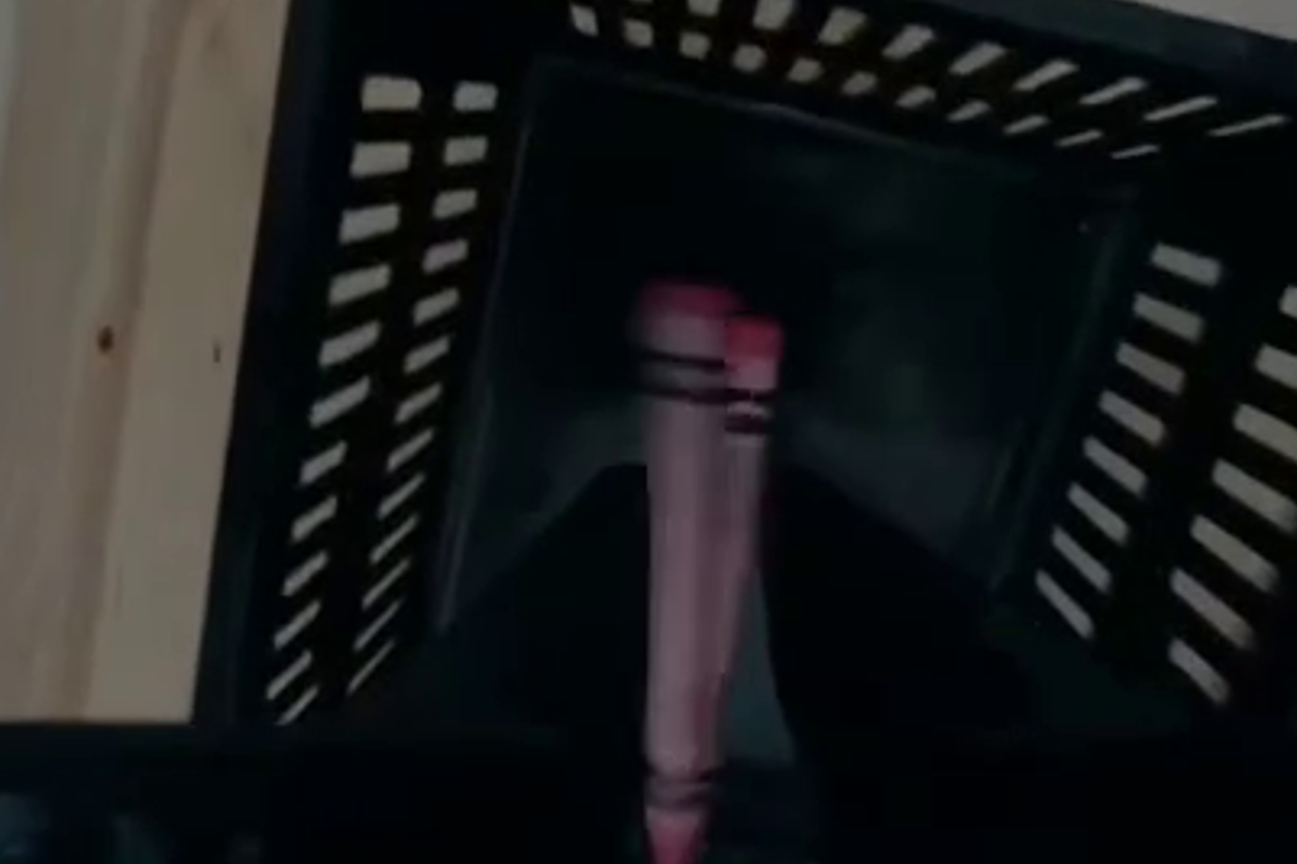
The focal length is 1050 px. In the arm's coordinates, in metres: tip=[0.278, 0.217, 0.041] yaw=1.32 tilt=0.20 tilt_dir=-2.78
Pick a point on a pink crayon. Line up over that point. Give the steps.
Pink crayon: pixel (690, 309)
Where the gripper would land: (733, 431)
Gap right in the picture ≈ -0.007 m
Gap up in the picture ≈ 0.016 m
Picture right, in the arm's axes = (cos(yaw), sin(yaw)) = (cos(1.32), sin(1.32)) = (0.248, 0.969)
Picture up, in the arm's axes = (-sin(yaw), cos(yaw)) = (-0.969, 0.248)
Move = gap right × picture right + gap up × picture up = -0.007 × (0.248, 0.969) + 0.016 × (-0.969, 0.248) = (-0.017, -0.003) m
Target = tip + move = (0.278, 0.217) + (-0.017, -0.003) = (0.261, 0.214) m
Distance to move = √((-0.017)² + (-0.003)²) = 0.017 m
Lined up already (within 0.02 m)? 0.017 < 0.02, so yes
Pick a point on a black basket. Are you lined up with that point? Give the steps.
Black basket: pixel (1133, 241)
Where the gripper would land: (733, 431)
Gap right in the picture ≈ 0.052 m
Gap up in the picture ≈ 0.026 m
Picture right, in the arm's axes = (cos(yaw), sin(yaw)) = (cos(1.32), sin(1.32)) = (0.248, 0.969)
Picture up, in the arm's axes = (-sin(yaw), cos(yaw)) = (-0.969, 0.248)
Move = gap right × picture right + gap up × picture up = 0.052 × (0.248, 0.969) + 0.026 × (-0.969, 0.248) = (-0.012, 0.057) m
Target = tip + move = (0.278, 0.217) + (-0.012, 0.057) = (0.266, 0.274) m
Distance to move = √((-0.012)² + 0.057²) = 0.058 m
Lined up (within 0.02 m)? 0.058 ≥ 0.02, so no
